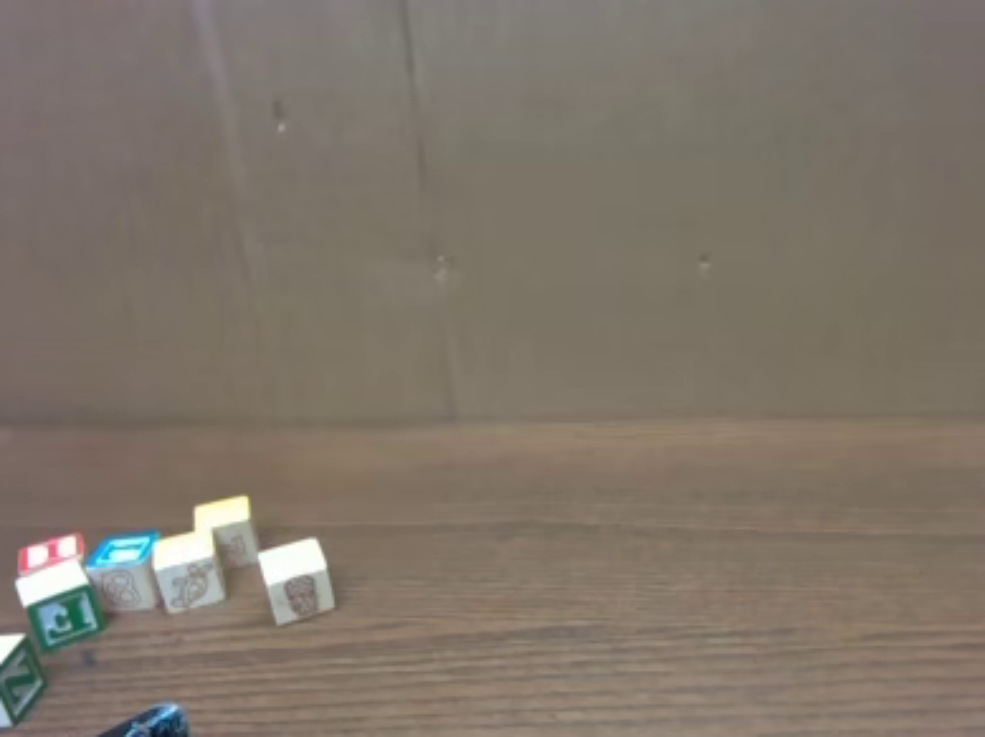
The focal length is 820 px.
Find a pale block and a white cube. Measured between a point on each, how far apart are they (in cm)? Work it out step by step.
Pale block: at (186, 553), depth ≈ 43.6 cm
White cube: at (294, 560), depth ≈ 42.4 cm
Offset in the image plane ≈ 6.3 cm
Depth offset = 43.6 − 42.4 = 1.2 cm
Distance = √(offset in the image plane² + depth offset²) = √(6.3² + 1.2²) = 6.4 cm
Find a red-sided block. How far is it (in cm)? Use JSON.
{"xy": [41, 555], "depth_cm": 44.1}
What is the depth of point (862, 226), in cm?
56.0
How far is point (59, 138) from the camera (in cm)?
59.4
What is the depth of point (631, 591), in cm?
43.5
